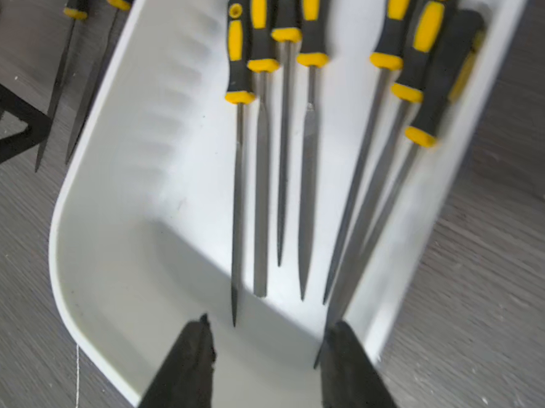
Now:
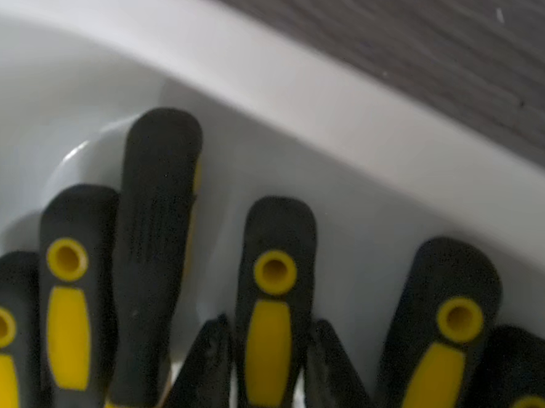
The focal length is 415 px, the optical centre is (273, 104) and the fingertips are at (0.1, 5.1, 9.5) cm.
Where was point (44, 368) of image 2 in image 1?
[251, 22]
